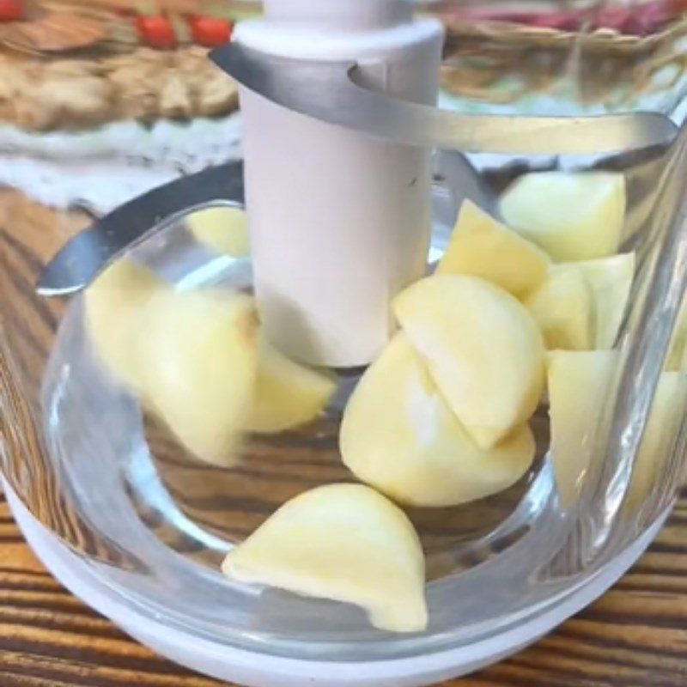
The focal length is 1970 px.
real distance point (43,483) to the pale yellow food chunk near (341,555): 8.3cm
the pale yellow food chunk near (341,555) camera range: 40.1cm
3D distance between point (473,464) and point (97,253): 10.1cm
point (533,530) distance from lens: 44.4cm
